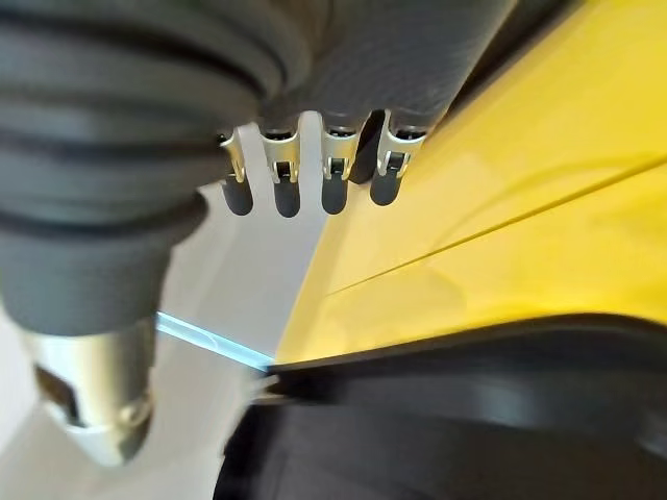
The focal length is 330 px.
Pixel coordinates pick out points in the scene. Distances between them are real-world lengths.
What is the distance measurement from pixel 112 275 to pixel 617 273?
17.7cm

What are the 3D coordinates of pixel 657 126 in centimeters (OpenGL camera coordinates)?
(15.2, 6.3, -14.5)

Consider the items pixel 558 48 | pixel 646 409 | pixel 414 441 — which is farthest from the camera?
pixel 558 48

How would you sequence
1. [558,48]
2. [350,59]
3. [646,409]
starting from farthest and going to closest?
[558,48], [646,409], [350,59]

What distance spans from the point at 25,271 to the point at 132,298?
0.027 m

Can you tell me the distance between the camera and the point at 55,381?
0.112m

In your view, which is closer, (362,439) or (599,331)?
(599,331)

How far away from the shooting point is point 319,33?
6.1 cm

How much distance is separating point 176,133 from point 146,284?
53 mm

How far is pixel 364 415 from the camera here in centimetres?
18.2

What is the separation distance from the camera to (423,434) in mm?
150

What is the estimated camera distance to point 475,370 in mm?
139

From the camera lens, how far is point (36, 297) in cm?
8.4

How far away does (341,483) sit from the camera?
175 millimetres

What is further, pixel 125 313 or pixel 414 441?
pixel 414 441

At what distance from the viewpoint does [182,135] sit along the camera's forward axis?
6.3 centimetres

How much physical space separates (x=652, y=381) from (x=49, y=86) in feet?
0.511

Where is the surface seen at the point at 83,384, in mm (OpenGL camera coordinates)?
(-81, -41, -114)

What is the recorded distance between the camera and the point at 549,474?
0.107 metres

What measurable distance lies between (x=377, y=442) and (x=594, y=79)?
243 millimetres

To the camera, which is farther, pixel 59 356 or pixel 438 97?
pixel 59 356

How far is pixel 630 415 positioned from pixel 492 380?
44 mm

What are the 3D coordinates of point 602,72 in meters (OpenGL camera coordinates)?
(0.168, 0.114, -0.191)
